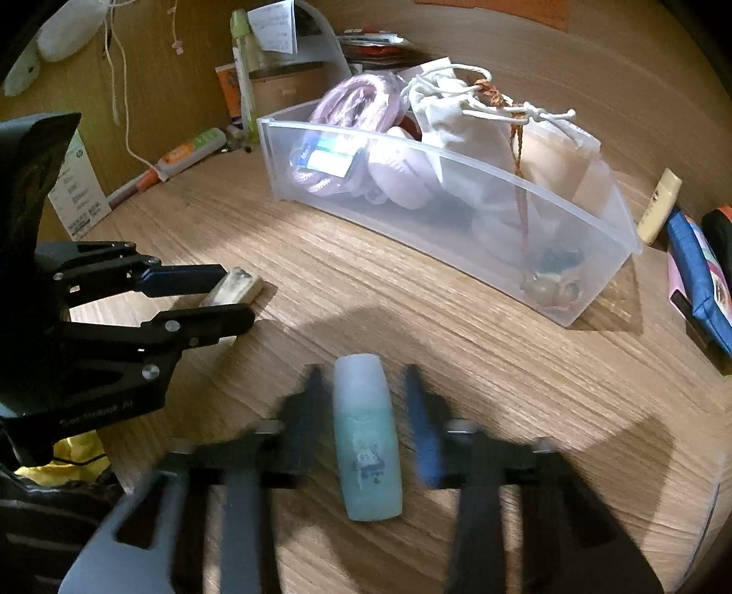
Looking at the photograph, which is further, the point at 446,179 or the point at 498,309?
the point at 498,309

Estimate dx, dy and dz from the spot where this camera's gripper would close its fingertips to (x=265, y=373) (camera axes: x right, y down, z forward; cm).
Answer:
(-4.9, -0.2, 0.3)

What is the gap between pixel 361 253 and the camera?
0.609 ft

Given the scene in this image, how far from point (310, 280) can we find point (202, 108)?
1.297ft

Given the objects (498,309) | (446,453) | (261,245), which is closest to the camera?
(446,453)

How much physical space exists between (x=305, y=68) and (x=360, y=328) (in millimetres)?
293

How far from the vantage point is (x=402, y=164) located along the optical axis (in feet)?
0.47

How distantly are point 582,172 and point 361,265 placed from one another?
0.17 metres

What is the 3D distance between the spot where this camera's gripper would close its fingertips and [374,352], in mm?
17

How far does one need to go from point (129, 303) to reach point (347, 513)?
8.07 inches

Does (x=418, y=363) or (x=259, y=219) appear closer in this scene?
(x=418, y=363)

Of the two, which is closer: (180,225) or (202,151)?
(180,225)

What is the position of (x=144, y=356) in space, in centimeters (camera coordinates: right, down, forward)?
(-8.5, 2.0, 8.5)

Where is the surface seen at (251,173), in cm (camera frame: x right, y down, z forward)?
(-12.4, -14.7, 27.7)

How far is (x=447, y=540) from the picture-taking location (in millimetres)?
81

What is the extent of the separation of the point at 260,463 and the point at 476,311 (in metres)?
0.14

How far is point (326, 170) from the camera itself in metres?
0.18

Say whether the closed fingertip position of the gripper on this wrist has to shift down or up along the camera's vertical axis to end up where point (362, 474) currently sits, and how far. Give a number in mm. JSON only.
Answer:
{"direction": "down", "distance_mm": 25}

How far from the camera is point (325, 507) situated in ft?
0.30

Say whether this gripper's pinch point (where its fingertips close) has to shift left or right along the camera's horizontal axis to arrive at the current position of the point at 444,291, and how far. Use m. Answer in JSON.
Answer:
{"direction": "right", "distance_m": 0.048}

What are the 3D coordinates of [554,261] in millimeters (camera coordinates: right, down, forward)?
(101, -23, 122)

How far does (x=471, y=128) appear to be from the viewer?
9.9 cm

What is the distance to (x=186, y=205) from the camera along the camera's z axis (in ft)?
0.81

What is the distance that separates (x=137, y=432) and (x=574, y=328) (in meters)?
0.27

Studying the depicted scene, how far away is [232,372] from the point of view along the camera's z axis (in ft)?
0.43

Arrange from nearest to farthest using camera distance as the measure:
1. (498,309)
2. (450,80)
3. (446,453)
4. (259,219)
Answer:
1. (446,453)
2. (450,80)
3. (498,309)
4. (259,219)

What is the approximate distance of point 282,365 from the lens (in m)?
0.14
